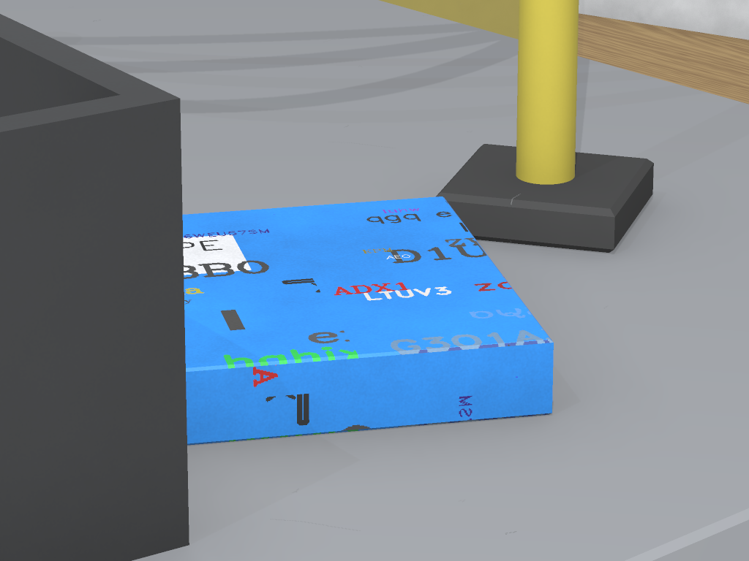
Operator: What's nearer the camera in this picture, the box at <351, 323> or the spot at pixel <122, 177>? Answer in a sentence.
Robot: Comparing how far the box at <351, 323> and the spot at pixel <122, 177> are from the camera, the nearer is the spot at pixel <122, 177>.
Operator: how far away is the spot at pixel <123, 409> from the camera in this shot
No need to be exact. Answer in a sentence.
Robot: The spot at pixel <123, 409> appears at a camera distance of 82 centimetres.
Operator: Range to the spot at pixel <87, 430>? No need to be exact. Answer in a sentence.
Robot: Seen from the camera, the spot at pixel <87, 430> lies at a depth of 81 centimetres.
Operator: Can you see whether the spot at pixel <524, 246> or the spot at pixel <55, 134> is farther from the camera? Answer in a sentence.
Robot: Ranking the spot at pixel <524, 246> and the spot at pixel <55, 134> by depth, the farther comes out as the spot at pixel <524, 246>.
Operator: Next, the distance between the spot at pixel <55, 134> and the box at <351, 323>. No need to be exact. Answer in a sentence.
Robot: The box at <351, 323> lies at a distance from the spot at pixel <55, 134> of about 17 centimetres.
Operator: Find the depth of the spot at pixel <107, 58>. No need to be exact. Tell me briefly.
Robot: The spot at pixel <107, 58> sits 126 centimetres from the camera.
Operator: At what distance from the camera does the spot at pixel <300, 154> appear? No need to be exact. Answer in a sentence.
Robot: Along the camera's viewing axis, the spot at pixel <300, 154> is 115 centimetres out.
